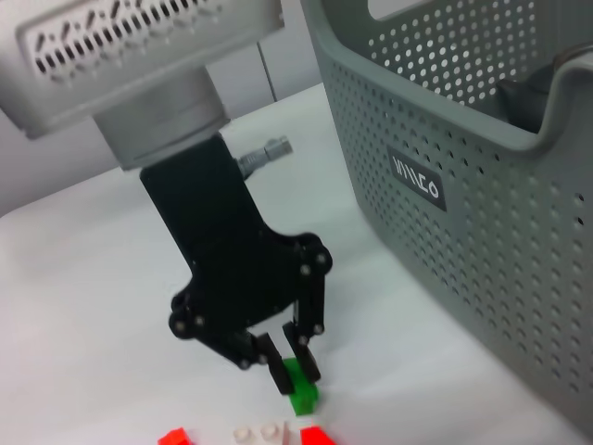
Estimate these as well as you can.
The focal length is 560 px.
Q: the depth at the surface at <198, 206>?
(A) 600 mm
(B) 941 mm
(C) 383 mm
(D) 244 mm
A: D
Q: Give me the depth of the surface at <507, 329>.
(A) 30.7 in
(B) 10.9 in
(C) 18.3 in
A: B
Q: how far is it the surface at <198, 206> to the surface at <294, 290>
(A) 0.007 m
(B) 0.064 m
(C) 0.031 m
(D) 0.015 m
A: B
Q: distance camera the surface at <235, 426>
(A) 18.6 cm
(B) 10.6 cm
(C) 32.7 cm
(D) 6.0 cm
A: C
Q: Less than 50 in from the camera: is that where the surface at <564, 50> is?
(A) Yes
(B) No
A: A
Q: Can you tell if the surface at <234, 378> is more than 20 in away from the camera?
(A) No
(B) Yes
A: A
